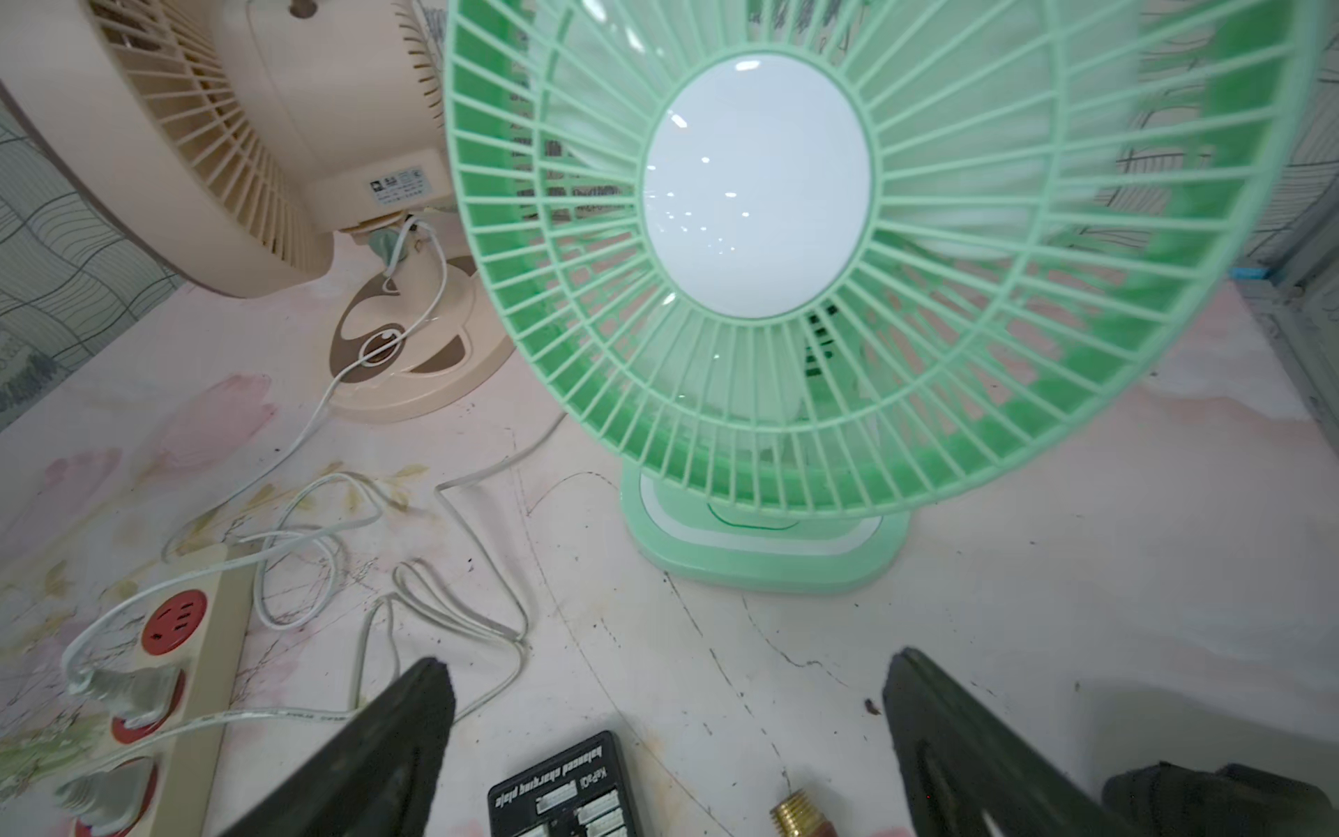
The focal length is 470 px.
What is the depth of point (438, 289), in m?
0.437
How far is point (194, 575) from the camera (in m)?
0.318
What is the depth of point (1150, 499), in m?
0.296
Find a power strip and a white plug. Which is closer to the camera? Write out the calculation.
Power strip: pixel (197, 620), depth ~ 30.0 cm
White plug: pixel (132, 692), depth ~ 25.6 cm
Depths: 25.6 < 30.0
Closer to the camera: white plug
